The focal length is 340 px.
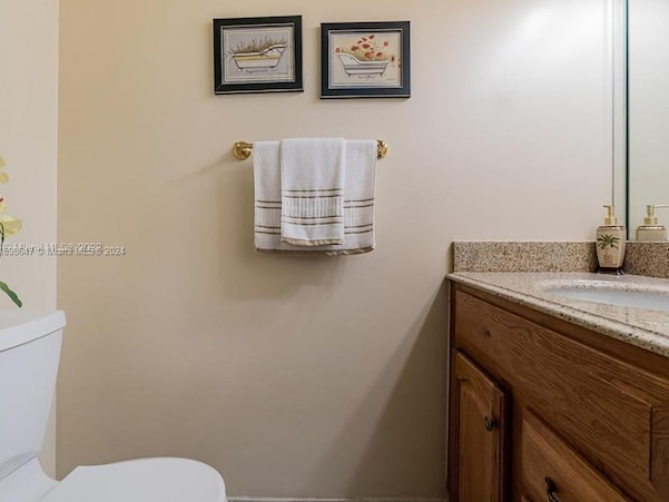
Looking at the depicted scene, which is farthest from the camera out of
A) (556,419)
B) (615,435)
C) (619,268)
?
(619,268)

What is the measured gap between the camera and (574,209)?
1.20m

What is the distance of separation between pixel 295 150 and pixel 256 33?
462 mm

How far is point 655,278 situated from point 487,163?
0.61 m

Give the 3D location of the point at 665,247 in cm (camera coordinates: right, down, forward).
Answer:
(100, -1, 102)

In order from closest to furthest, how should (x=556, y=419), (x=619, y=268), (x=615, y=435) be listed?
(x=615, y=435)
(x=556, y=419)
(x=619, y=268)

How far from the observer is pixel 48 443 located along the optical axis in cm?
125

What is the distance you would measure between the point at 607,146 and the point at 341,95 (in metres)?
0.95

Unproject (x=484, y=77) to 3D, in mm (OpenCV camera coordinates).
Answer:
(533, -614, 1200)

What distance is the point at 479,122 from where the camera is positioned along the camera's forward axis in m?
1.21

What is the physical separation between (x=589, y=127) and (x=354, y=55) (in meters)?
0.87

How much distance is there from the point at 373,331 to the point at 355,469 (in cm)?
50

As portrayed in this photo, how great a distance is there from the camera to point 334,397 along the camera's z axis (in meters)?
1.23

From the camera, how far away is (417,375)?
122 centimetres

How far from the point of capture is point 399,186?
4.00 feet

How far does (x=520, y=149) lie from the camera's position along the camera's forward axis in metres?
1.20

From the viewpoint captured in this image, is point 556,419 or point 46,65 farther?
point 46,65

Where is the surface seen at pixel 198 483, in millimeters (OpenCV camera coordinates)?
(-316, 543, 804)

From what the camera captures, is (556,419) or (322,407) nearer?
(556,419)

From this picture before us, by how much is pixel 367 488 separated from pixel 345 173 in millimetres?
1115

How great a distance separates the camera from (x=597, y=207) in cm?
119

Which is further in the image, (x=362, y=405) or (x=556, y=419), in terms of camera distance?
(x=362, y=405)

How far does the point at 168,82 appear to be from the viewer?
125 cm
